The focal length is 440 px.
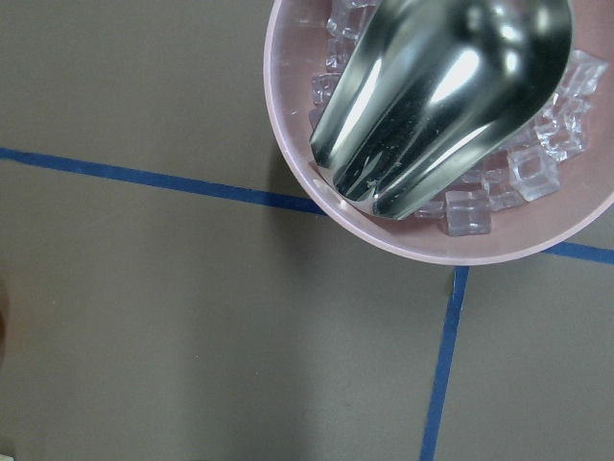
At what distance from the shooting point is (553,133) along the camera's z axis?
0.265 m

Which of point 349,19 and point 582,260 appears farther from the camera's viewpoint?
point 582,260

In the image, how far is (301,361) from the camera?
1.079 feet

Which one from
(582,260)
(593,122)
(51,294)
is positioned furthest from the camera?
(51,294)

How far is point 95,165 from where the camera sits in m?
0.333

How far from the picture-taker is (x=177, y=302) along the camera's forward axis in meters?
0.333

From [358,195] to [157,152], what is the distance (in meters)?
0.160

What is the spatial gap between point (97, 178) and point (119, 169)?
1.8 centimetres

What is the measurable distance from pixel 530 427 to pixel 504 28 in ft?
0.889

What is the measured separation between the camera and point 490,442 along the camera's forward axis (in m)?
0.323

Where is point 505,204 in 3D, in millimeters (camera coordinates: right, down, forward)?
(121, -15, 272)

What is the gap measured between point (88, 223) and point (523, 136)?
30.7 cm

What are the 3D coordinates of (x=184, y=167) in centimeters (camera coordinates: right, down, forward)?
(-9.2, -4.6, 32.9)

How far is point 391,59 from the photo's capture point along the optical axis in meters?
0.240

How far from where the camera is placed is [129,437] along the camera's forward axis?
0.339 metres

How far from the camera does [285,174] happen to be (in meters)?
0.326

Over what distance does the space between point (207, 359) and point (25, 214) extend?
178mm

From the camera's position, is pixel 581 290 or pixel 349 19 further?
pixel 581 290

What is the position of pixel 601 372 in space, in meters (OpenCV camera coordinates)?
(0.210, 0.102, 0.316)

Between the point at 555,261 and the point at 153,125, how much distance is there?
308mm

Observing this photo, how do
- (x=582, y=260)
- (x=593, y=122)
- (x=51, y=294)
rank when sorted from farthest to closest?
(x=51, y=294) > (x=582, y=260) > (x=593, y=122)

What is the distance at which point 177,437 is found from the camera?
0.336m

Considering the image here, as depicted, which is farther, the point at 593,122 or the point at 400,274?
the point at 400,274
